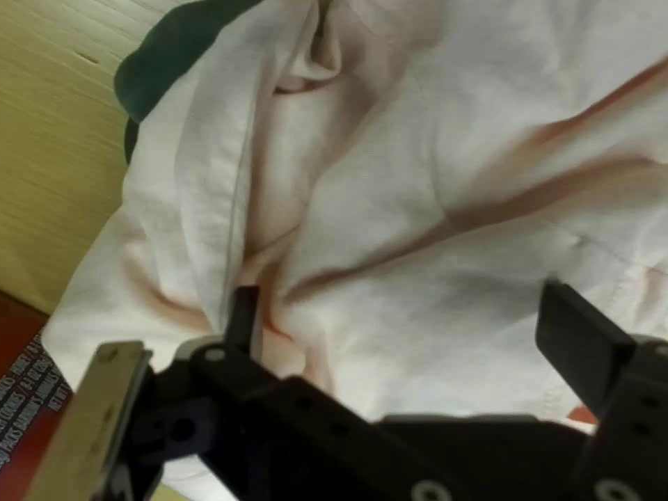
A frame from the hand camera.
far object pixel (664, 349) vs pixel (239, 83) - Pixel (239, 83)
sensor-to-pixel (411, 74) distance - 0.178 m
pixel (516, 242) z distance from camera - 0.165 m
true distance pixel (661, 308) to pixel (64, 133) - 0.240 m
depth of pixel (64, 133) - 0.214 m
